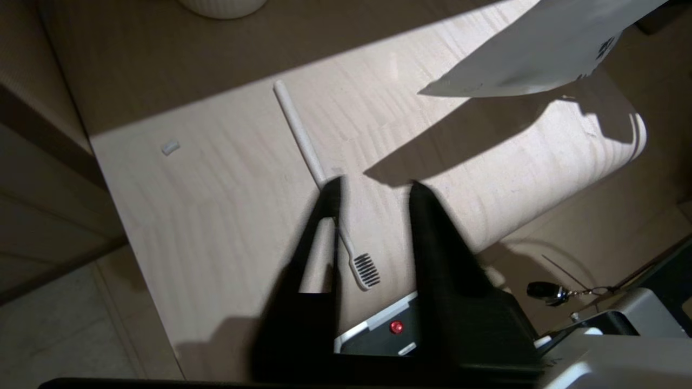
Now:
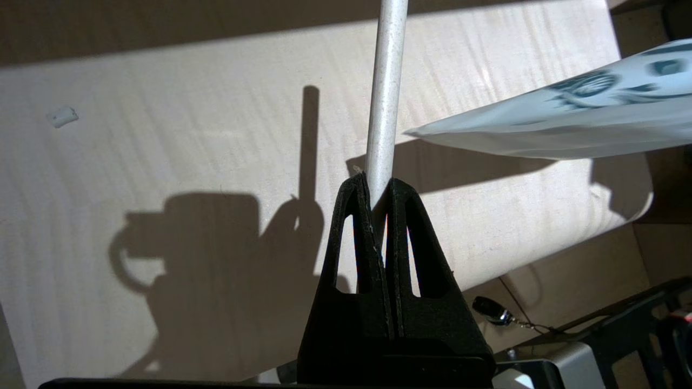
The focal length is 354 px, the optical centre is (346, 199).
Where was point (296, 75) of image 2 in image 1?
[323, 91]
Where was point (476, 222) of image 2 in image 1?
[492, 172]
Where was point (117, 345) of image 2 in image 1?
[229, 308]
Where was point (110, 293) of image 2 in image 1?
[219, 268]
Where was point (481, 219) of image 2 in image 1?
[496, 169]
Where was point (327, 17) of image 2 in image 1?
[336, 48]
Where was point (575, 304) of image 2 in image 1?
hidden
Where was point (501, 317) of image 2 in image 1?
[558, 296]
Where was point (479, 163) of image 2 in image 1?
[481, 127]
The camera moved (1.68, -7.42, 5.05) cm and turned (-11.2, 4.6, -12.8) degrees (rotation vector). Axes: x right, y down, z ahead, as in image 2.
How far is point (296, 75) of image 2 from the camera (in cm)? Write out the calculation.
In image 1: (323, 91)
Lens distortion: small
Corrected for the turn = (323, 91) rotated by (11.2, -4.6, 12.8) degrees = (326, 3)
Shift in y = 3 - 75 = -72 px
Pixels from centre = 3 - 199 = -196 px
Depth = (focal length * move down - pixels from centre * move ahead) / shift = (354 * (-7.42) - (-196) * 5.05) / (-72) = (-2626.68 - (-989.8)) / (-72) = -1636.88 / (-72) = 22.7 cm
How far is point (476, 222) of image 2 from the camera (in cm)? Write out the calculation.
In image 1: (492, 172)
Lens distortion: small
Corrected for the turn = (492, 172) rotated by (11.2, -4.6, 12.8) degrees = (473, 133)
Shift in y = 133 - 222 = -89 px
Pixels from centre = 133 - 199 = -66 px
Depth = (focal length * move down - pixels from centre * move ahead) / shift = (354 * (-7.42) - (-66) * 5.05) / (-89) = (-2626.68 - (-333.3)) / (-89) = -2293.38 / (-89) = 25.8 cm
